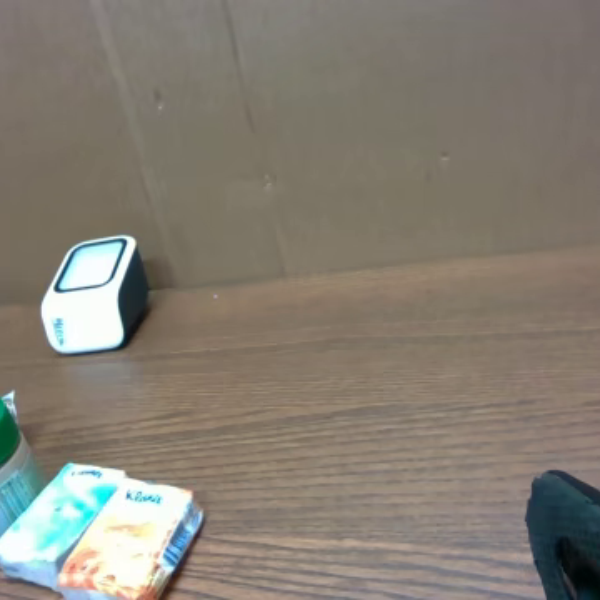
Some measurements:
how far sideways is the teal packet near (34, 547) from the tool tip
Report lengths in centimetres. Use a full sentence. Relative to the jaws, the side-to-side position of the teal packet near (34, 547) is 13.8cm to the left.
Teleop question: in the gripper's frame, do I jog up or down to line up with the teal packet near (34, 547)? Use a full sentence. In the end effector's frame, the vertical direction toward the teal packet near (34, 547) is down.
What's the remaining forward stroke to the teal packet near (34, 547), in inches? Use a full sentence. The forward offset of the teal packet near (34, 547) from the gripper's fingertips along the gripper's axis is 5.8in.
